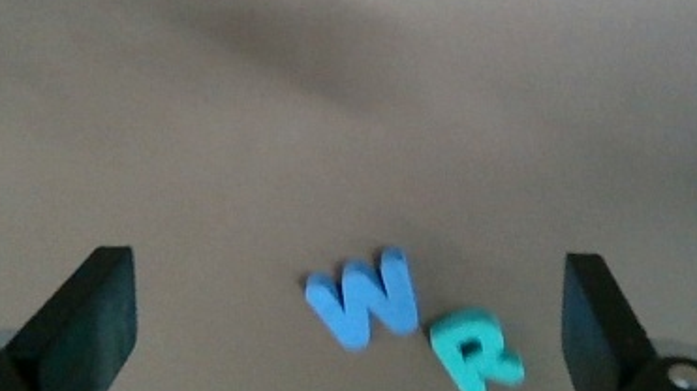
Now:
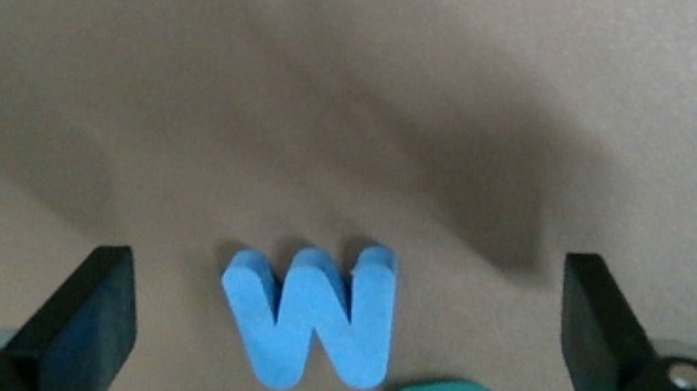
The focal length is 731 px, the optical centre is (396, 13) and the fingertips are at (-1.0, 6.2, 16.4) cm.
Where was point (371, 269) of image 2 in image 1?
[391, 262]
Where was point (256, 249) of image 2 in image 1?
[320, 272]
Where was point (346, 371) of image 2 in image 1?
[394, 325]
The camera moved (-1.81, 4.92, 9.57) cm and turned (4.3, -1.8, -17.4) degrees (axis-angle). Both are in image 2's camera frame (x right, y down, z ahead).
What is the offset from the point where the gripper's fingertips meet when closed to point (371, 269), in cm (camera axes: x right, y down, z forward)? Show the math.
In image 1: (391, 262)
Lens distortion: small
Corrected for the turn = (391, 262) rotated by (-4.3, 1.8, 17.4) degrees = (329, 314)
Disparity in y = 314 − 269 = 45 px
Pixels from centre = 314 − 13 = 301 px
Depth = (focal length × move down − pixels from centre × move ahead) / disparity = (731 × 4.92 − 301 × 9.57) / 45 = (3596.52 − 2880.57) / 45 = 715.95 / 45 = 15.9 cm
Right of the camera = (x − centre x) × depth / focal length = (371 − 396) × 15.9 / 731 = -0.5 cm
Down from the camera = (y − centre y) × depth / focal length = (269 − 13) × 15.9 / 731 = 5.6 cm
Offset = (right, down, depth) − fingertips = (-0.5, 5.6, 15.9) − (-1.0, 6.2, 16.4) = (0.5, -0.6, -0.5) cm
Is that point where the fingertips would close? yes
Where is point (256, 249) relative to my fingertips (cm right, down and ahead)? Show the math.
In image 1: (320, 272)
Lens distortion: small
Corrected for the turn = (320, 272) rotated by (-4.3, 1.8, 17.4) degrees = (257, 301)
Disparity in y = 301 − 249 = 52 px
Pixels from centre = 301 − 13 = 288 px
Depth = (focal length × move down − pixels from centre × move ahead) / disparity = (731 × 4.92 − 288 × 9.57) / 52 = (3596.52 − 2756.16) / 52 = 840.36 / 52 = 16.2 cm
Right of the camera = (x − centre x) × depth / focal length = (256 − 396) × 16.2 / 731 = -3.1 cm
Down from the camera = (y − centre y) × depth / focal length = (249 − 13) × 16.2 / 731 = 5.2 cm
Offset = (right, down, depth) − fingertips = (-3.1, 5.2, 16.2) − (-1.0, 6.2, 16.4) = (-2.1, -1.0, -0.2) cm
Is that point where the fingertips would close? maybe
